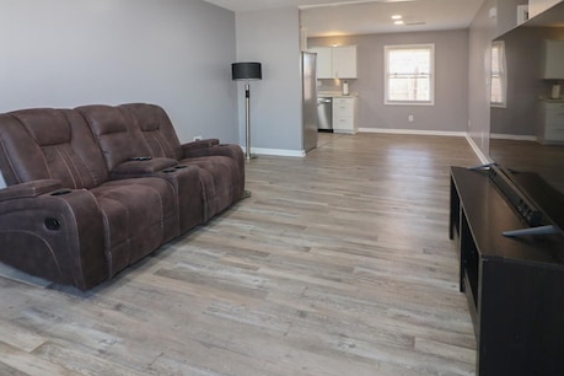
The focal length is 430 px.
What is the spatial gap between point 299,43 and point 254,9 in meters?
0.85

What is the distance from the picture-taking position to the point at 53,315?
2168mm

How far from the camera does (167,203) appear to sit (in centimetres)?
299

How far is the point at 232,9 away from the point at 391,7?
240 cm

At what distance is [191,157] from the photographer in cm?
416

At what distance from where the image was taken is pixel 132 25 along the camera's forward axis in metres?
4.49

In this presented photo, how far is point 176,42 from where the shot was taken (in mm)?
5271

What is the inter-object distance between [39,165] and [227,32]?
4.44m

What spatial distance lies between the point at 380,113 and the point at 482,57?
3583mm

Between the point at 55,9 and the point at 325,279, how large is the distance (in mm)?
3155

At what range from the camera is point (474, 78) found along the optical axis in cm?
744

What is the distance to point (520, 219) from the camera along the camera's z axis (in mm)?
1974

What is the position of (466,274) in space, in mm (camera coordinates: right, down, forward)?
(936, 441, 2275)

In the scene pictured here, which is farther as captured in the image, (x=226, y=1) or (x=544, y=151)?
(x=226, y=1)

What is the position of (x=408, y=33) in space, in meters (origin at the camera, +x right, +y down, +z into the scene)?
(2.72, -3.34, 9.52)

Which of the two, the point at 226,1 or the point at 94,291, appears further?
the point at 226,1

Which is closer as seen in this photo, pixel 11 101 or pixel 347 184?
pixel 11 101

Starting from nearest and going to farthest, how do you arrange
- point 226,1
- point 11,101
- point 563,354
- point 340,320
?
point 563,354
point 340,320
point 11,101
point 226,1

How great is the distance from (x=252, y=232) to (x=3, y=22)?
97.4 inches

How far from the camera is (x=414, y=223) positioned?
3.63 m

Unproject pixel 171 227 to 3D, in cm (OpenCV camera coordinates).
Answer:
(-79, 28, 306)

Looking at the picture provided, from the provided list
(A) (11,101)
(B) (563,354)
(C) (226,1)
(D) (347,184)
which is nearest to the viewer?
(B) (563,354)

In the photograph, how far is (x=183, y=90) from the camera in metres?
5.50
